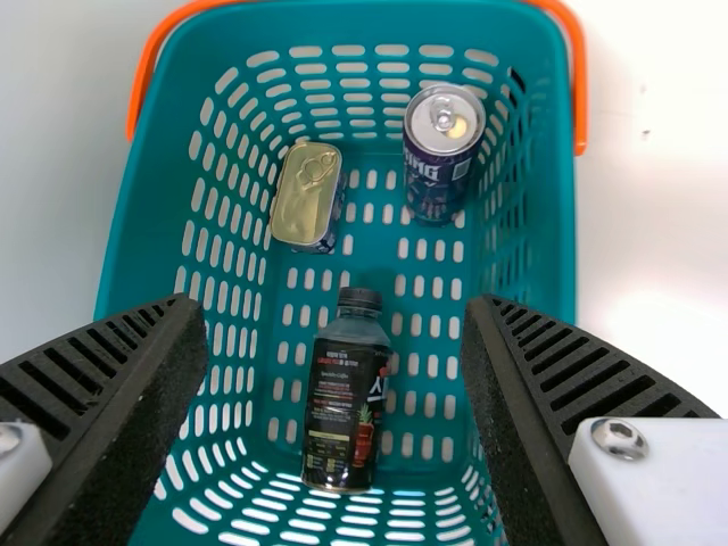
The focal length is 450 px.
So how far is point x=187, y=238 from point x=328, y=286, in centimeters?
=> 16.2 centimeters
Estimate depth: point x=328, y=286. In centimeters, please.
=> 44.4 centimeters
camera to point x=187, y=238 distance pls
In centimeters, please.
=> 31.5 centimeters
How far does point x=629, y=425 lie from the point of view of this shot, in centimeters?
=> 6.6 centimeters
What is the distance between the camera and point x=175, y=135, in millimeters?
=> 297 millimeters
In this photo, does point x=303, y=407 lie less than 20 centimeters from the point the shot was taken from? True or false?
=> False
